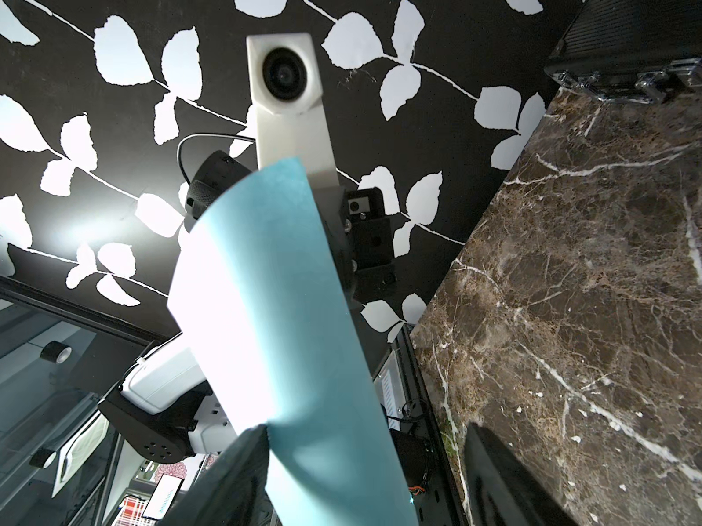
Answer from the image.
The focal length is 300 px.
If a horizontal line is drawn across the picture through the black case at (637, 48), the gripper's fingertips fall below it.
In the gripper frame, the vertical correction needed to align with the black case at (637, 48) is 14 cm up.
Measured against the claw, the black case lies right.
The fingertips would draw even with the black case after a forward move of 30 cm.
